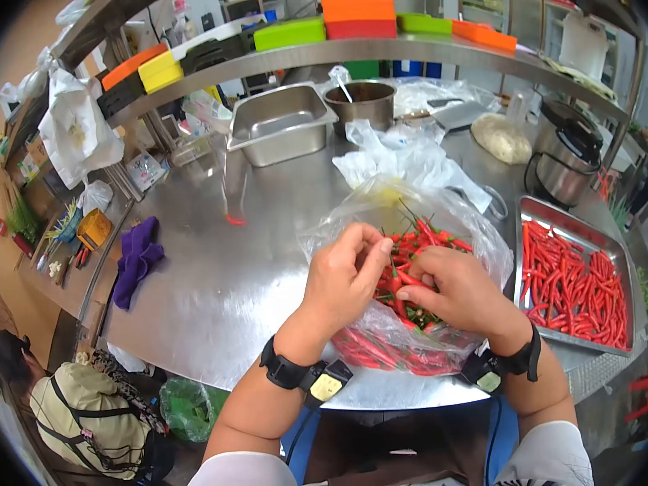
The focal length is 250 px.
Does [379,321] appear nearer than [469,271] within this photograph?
No

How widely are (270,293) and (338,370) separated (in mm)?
191

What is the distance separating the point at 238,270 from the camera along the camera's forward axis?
455 millimetres

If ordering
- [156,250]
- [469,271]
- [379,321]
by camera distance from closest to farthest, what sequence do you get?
[469,271], [379,321], [156,250]

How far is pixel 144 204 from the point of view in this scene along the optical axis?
24.26 inches

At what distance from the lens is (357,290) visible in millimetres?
232

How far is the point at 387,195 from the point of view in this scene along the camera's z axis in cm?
36.1

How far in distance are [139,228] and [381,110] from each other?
691 mm

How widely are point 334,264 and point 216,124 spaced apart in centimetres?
63.5

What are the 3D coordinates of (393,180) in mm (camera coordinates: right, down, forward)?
(92, -82, 314)

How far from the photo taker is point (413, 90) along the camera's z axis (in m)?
1.010

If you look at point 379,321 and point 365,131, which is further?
point 365,131

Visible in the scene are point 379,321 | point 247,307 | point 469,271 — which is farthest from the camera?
point 247,307

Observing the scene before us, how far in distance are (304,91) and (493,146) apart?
0.588 meters

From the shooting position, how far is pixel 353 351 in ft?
0.974

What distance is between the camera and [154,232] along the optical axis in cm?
52.0

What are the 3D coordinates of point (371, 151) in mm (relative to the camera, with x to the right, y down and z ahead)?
(95, -184, 473)

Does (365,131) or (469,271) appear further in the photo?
(365,131)

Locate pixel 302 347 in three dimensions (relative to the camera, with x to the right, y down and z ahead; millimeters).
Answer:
(-22, 108, 241)

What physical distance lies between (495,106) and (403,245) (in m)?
0.989

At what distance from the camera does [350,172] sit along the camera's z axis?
49.7 cm

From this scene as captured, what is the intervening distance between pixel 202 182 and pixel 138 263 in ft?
0.929

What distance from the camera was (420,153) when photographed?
17.28 inches
